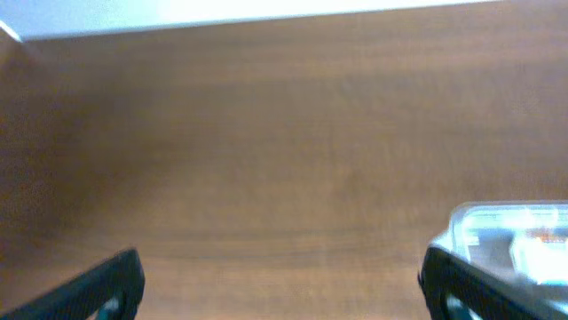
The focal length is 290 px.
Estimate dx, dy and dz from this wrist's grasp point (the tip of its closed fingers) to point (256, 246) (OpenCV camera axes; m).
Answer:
(-0.033, 0.067, 0.246)

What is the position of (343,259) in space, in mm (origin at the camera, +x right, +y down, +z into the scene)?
(65, 111, 325)

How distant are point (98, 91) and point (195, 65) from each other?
0.553 feet

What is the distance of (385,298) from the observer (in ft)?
0.995

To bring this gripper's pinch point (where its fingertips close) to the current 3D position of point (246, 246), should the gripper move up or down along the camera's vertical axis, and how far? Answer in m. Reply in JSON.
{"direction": "down", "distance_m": 0.068}

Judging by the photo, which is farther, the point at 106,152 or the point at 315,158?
the point at 106,152

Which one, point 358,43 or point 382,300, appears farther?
point 358,43

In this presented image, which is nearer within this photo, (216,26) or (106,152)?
(106,152)

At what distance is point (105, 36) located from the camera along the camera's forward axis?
0.539 metres

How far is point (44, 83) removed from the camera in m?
0.502

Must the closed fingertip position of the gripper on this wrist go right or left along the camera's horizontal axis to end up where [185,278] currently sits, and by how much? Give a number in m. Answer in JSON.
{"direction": "left", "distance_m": 0.116}

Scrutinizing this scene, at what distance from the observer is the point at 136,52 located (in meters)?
0.510

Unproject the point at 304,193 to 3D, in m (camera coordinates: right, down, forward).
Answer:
(0.024, 0.041, 0.364)

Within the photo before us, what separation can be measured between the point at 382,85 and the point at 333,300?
299 millimetres

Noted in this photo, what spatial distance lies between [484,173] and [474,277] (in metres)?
0.342

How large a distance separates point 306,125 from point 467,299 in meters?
0.346

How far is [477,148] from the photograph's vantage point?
36.6cm

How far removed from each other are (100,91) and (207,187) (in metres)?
0.274

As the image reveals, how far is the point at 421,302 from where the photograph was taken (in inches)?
11.75

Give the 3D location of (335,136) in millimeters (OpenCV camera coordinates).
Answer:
(67, -33, 394)

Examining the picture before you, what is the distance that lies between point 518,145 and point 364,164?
19.6cm

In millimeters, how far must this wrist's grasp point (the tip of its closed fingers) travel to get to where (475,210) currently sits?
215

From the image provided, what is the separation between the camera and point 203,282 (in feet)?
1.082

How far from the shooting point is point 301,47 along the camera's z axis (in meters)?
0.473

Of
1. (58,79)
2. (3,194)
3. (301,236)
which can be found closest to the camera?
(301,236)

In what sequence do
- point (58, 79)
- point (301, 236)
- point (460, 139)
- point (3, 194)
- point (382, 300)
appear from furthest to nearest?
point (58, 79)
point (3, 194)
point (460, 139)
point (301, 236)
point (382, 300)

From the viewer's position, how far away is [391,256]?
1.052 feet
